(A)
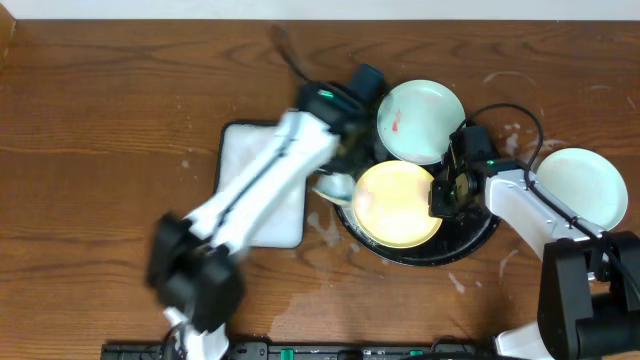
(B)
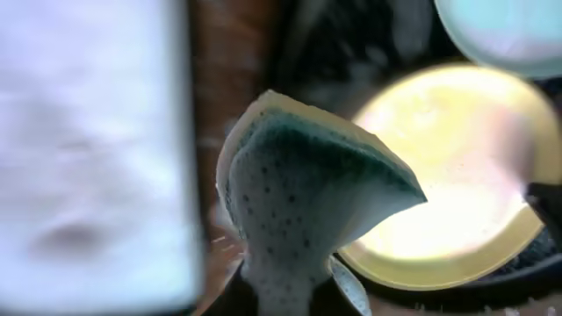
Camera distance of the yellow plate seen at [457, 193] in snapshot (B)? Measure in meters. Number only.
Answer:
0.240
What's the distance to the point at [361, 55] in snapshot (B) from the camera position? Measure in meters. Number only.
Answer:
0.205
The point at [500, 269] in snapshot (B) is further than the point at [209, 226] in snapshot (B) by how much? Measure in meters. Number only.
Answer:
0.050
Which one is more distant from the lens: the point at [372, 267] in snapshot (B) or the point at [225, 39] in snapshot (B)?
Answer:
point at [372, 267] in snapshot (B)
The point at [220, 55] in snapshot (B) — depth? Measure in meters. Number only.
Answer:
0.205
